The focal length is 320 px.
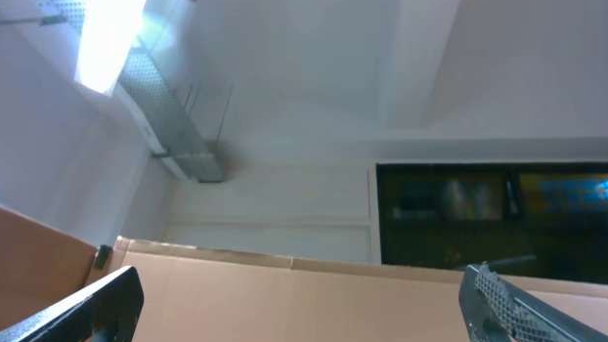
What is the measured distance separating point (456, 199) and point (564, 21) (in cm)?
139.7

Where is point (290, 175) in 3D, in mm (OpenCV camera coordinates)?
(-121, 40, 2917)

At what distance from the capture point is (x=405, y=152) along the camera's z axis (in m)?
2.746

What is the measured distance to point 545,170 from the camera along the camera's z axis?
2688mm

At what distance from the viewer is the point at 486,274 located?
3.33 inches

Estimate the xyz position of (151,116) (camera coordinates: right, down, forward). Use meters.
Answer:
(-1.030, -0.366, 2.122)

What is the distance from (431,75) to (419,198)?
1069mm

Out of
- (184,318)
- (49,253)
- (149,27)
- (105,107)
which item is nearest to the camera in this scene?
(49,253)

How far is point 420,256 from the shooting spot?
2.452m

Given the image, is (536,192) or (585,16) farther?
(536,192)

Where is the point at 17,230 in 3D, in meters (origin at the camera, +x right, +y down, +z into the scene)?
(-0.575, 0.118, 0.626)

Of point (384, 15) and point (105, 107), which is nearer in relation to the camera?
point (384, 15)

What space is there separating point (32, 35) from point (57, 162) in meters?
0.874

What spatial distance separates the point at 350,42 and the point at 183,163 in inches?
65.28

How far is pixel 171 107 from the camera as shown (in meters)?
2.034

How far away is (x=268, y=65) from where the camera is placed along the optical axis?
2.430 m

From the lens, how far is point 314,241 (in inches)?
101.32

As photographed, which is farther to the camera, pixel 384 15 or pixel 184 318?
pixel 384 15

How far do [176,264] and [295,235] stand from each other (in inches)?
69.67

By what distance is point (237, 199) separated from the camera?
284.3 cm

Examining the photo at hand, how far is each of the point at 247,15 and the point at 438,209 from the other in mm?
2075

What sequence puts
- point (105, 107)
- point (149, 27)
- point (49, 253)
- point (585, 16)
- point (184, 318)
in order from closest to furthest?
point (49, 253) < point (184, 318) < point (149, 27) < point (585, 16) < point (105, 107)

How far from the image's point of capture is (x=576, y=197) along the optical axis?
254.7 centimetres
